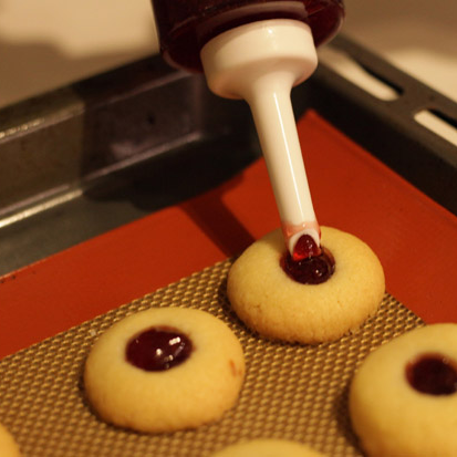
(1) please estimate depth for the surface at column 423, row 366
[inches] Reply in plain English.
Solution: In camera coordinates, the surface at column 423, row 366 has a depth of 11.2 in.
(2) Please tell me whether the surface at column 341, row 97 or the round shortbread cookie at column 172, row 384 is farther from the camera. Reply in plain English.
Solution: From the camera's viewpoint, the farther of the surface at column 341, row 97 and the round shortbread cookie at column 172, row 384 is the surface at column 341, row 97.
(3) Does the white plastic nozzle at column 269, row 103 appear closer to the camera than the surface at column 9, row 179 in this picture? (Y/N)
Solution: Y
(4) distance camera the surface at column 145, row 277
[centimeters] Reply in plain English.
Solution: Along the camera's viewing axis, the surface at column 145, row 277 is 33.4 cm out.
